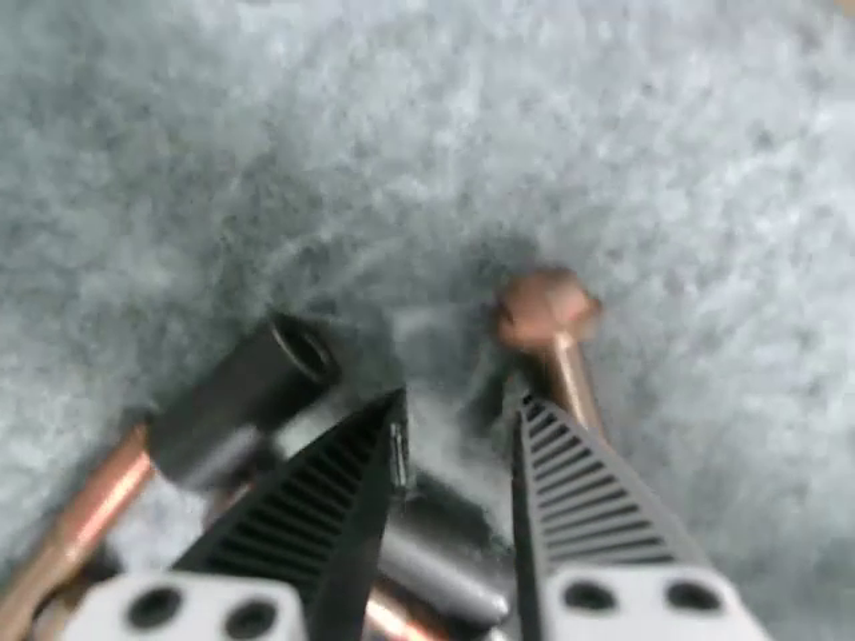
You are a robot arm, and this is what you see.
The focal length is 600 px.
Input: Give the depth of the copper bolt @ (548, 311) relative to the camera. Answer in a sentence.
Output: From where the picture was taken, the copper bolt @ (548, 311) is about 109 millimeters away.
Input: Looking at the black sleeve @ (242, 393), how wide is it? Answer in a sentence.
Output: In reality, the black sleeve @ (242, 393) is 15 millimeters wide.
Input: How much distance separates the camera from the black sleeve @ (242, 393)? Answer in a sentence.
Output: The camera sees the black sleeve @ (242, 393) at a depth of 103 millimeters.
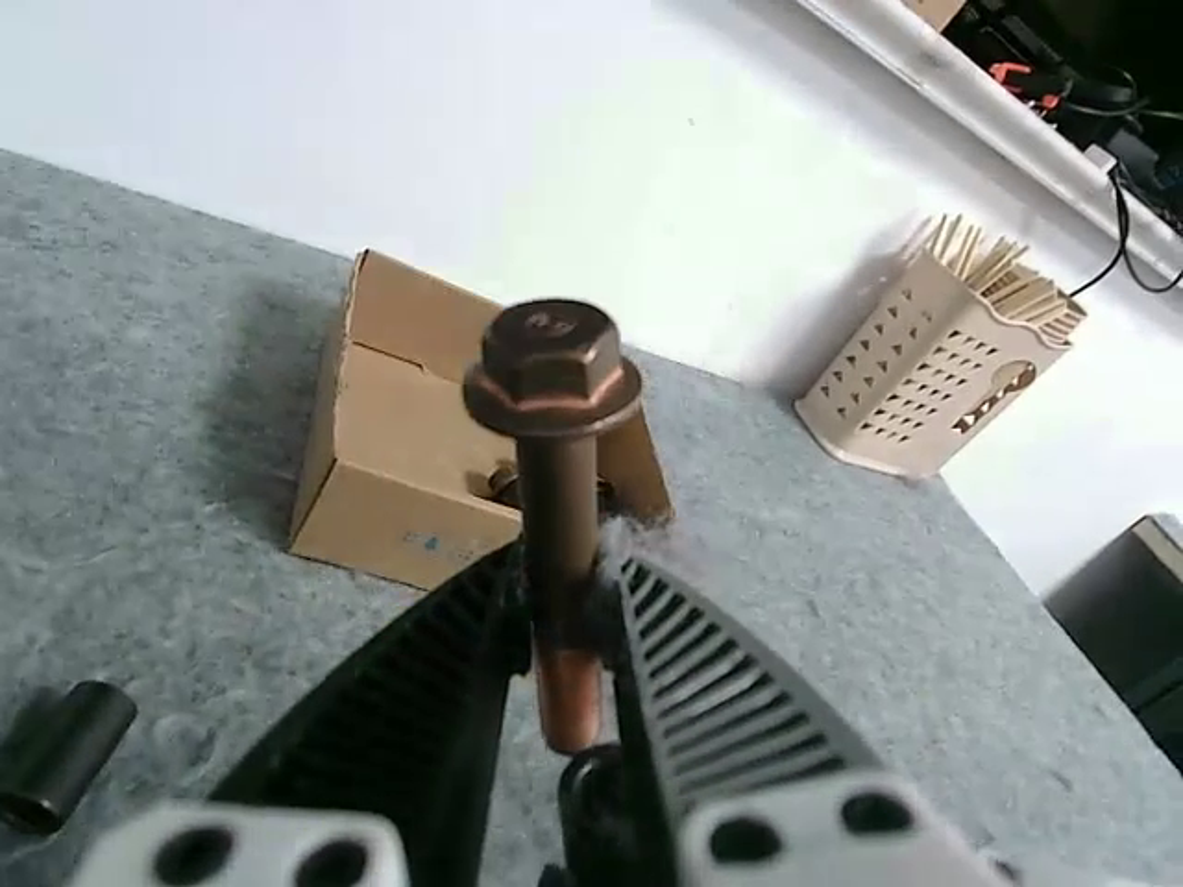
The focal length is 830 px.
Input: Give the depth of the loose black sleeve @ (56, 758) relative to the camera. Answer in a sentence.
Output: From where the picture was taken, the loose black sleeve @ (56, 758) is about 199 millimeters away.
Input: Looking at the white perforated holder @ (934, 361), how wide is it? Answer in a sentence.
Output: In reality, the white perforated holder @ (934, 361) is 149 millimeters wide.
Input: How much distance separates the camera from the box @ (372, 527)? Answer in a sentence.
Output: The camera sees the box @ (372, 527) at a depth of 299 millimeters.
